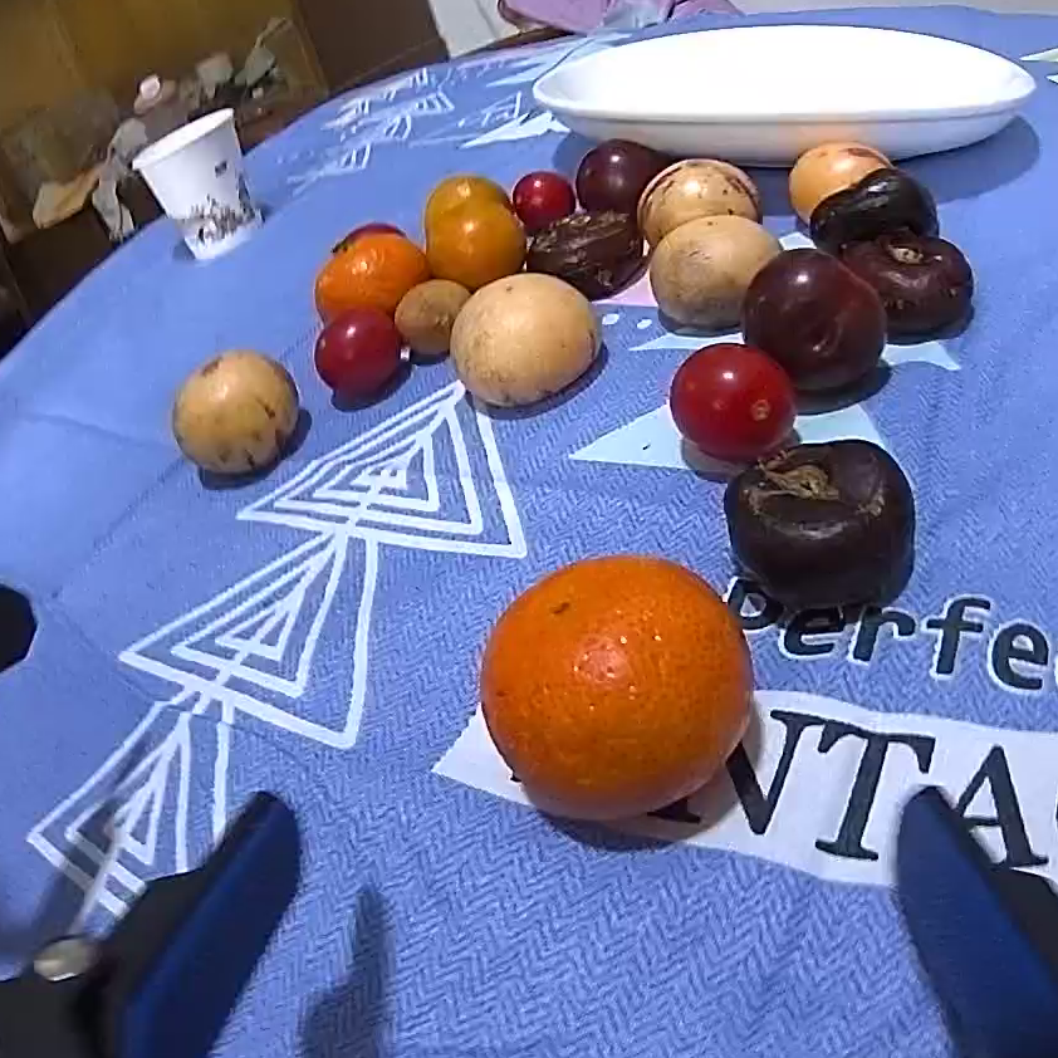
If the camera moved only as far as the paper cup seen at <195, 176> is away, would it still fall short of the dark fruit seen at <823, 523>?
no
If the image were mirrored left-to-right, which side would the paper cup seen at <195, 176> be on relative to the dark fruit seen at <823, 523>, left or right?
right
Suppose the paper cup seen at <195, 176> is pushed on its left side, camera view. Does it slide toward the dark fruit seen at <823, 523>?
yes
